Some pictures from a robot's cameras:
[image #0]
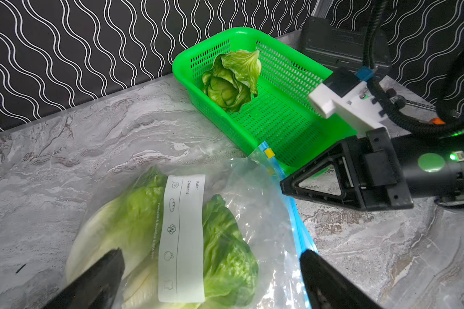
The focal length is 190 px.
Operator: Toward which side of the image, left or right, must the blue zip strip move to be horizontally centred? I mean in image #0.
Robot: left
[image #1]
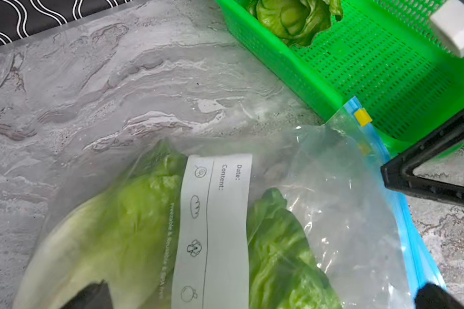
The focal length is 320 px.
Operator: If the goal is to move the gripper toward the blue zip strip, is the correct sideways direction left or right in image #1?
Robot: right
